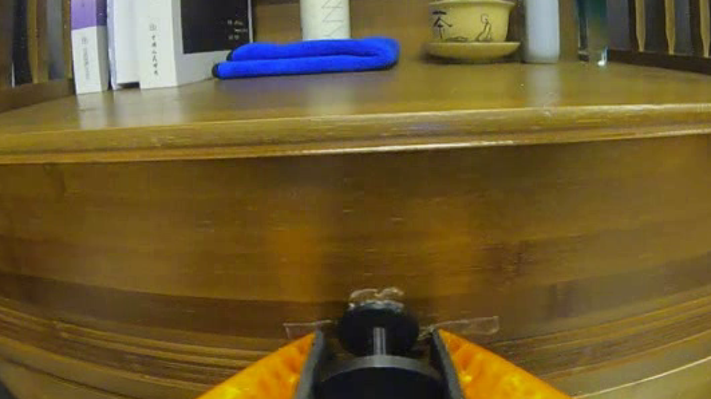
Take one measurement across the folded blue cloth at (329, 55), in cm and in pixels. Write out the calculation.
Real size ≈ 13.7 cm
Edge pixels: (219, 63), (400, 51)
Size in pixels = √((400 - 219)² + (63 - 51)²) = 181 px
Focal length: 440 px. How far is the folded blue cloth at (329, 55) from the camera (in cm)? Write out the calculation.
Depth = focal length · real size / size in pixels = 440 · 13.7 / 181 = 33.3 cm
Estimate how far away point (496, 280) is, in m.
0.131
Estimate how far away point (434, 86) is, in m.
0.203
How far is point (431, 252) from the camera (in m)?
0.128
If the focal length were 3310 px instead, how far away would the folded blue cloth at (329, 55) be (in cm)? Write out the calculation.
Depth = focal length · real size / size in pixels = 3310 · 13.7 / 181 = 250.5 cm
